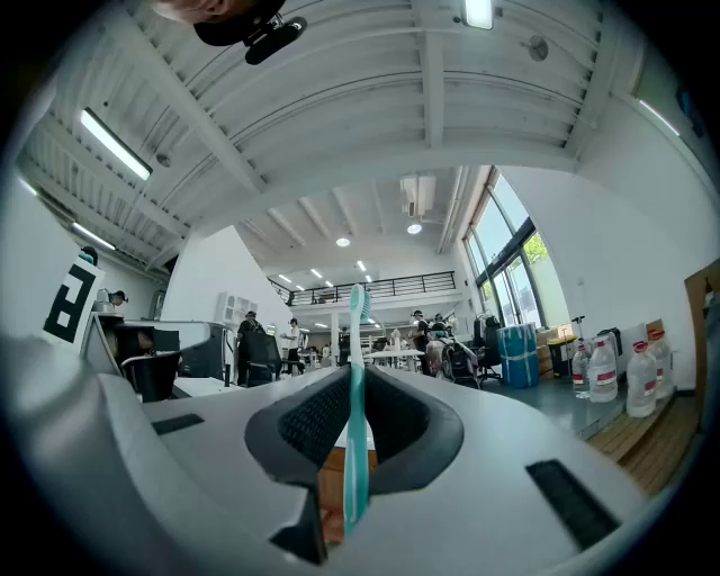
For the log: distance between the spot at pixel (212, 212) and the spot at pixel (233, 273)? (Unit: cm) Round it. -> It comes to 187 centimeters.
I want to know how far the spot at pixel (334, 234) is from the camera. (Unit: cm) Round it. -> That's 742 centimeters.
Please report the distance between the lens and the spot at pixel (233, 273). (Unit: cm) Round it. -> 328 centimeters from the camera.
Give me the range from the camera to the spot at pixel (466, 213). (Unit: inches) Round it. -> It's roughly 171 inches from the lens.
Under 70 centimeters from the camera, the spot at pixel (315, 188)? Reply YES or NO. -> NO.
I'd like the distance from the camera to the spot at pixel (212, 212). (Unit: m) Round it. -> Around 1.77 meters.
